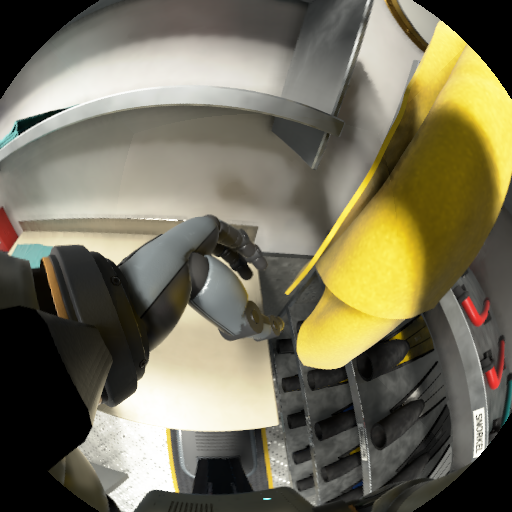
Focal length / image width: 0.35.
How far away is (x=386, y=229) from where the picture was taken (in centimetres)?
10.6

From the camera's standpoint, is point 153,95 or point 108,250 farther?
point 108,250

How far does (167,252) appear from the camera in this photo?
7.2 cm

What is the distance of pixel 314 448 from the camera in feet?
1.456

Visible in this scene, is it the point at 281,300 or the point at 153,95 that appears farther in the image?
the point at 281,300

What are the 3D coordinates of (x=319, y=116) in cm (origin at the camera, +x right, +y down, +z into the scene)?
(5.9, -13.1, 12.7)

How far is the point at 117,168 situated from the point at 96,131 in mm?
140

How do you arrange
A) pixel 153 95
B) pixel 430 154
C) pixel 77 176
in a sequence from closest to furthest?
pixel 430 154, pixel 153 95, pixel 77 176

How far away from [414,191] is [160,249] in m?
0.152

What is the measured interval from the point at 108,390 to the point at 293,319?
37.79 inches

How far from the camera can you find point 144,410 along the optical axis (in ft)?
0.760

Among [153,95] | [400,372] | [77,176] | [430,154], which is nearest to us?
[430,154]

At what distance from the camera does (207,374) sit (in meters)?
0.332

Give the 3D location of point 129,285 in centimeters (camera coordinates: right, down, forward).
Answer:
(-4.5, 1.1, 5.3)

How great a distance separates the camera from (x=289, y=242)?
2.240ft

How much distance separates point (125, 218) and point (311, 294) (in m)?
1.011

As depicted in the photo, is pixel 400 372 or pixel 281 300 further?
pixel 281 300

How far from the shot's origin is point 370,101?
292 mm

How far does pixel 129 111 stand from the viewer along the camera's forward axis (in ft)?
0.872

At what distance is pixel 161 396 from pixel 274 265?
2.098 ft

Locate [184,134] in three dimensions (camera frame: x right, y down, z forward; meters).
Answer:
(-0.177, -0.301, 0.353)

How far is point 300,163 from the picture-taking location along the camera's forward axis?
0.448m

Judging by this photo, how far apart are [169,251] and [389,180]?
0.158 meters
